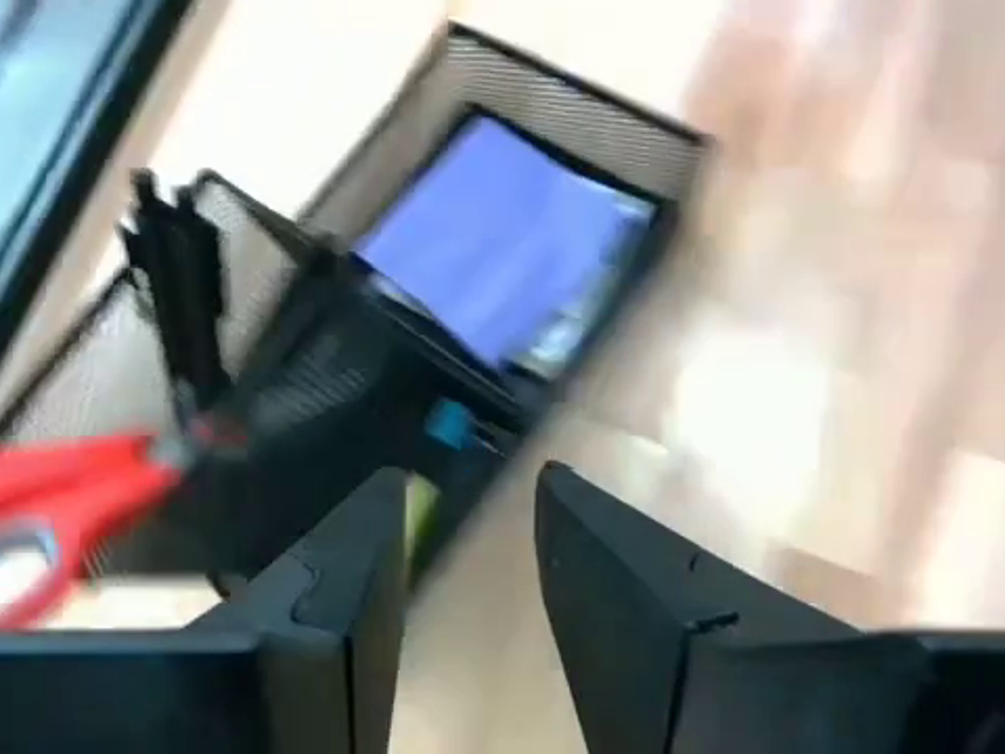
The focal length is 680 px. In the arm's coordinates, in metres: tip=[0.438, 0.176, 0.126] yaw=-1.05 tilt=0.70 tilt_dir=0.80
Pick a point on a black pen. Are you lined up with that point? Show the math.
Black pen: at (166, 283)
Where the gripper would land if lowered vertically: (537, 555)
Offset right in the picture ≈ -0.086 m
Offset up in the picture ≈ 0.063 m
Picture right, in the arm's axes = (cos(yaw), sin(yaw)) = (cos(-1.05), sin(-1.05)) = (0.498, -0.867)
Picture up, in the arm's axes = (-sin(yaw), cos(yaw)) = (0.867, 0.498)
Move = offset right × picture right + offset up × picture up = -0.086 × (0.498, -0.867) + 0.063 × (0.867, 0.498) = (0.012, 0.106) m
Goal = tip + move = (0.438, 0.176) + (0.012, 0.106) = (0.450, 0.282) m
Length of the move = √(0.012² + 0.106²) = 0.107 m
Lined up (within 0.02 m)? 0.107 ≥ 0.02, so no
